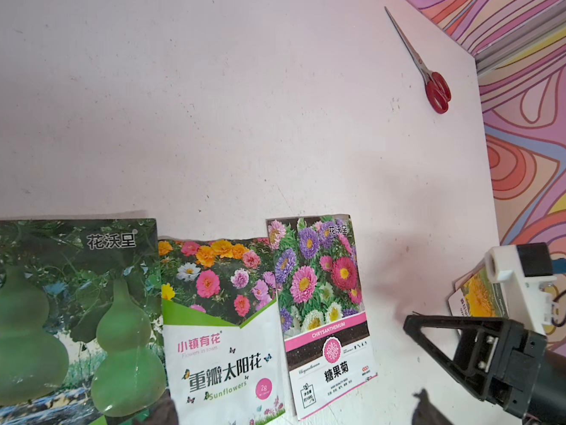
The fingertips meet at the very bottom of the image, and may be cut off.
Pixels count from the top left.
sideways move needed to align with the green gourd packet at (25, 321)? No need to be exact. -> 151 millimeters to the left, more or less.
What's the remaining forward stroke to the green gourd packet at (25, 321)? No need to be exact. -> 67 millimeters from the fingertips.
